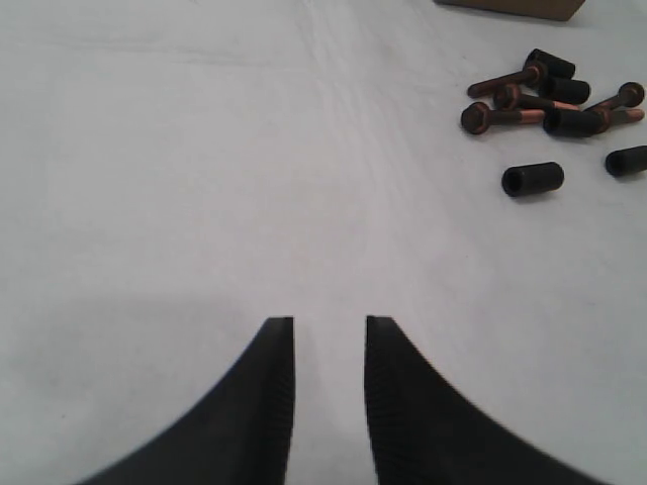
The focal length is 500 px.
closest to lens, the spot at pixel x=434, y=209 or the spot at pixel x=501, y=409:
The spot at pixel x=501, y=409.
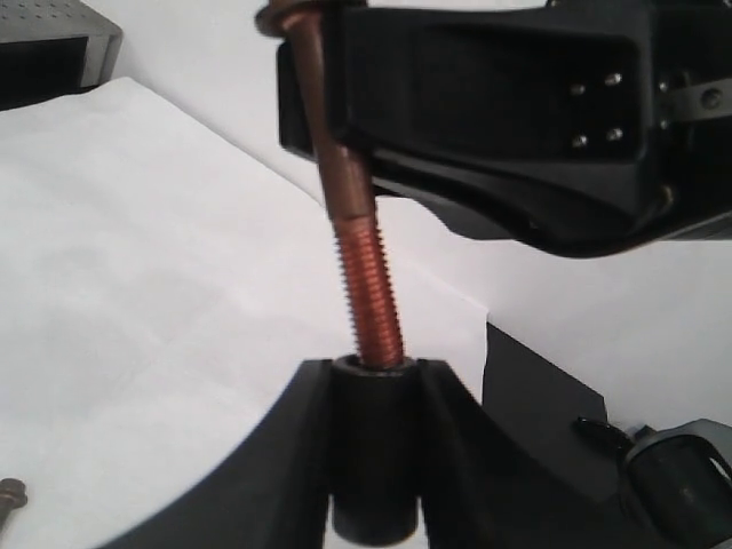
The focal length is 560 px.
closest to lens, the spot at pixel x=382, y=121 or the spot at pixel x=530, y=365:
The spot at pixel x=382, y=121.
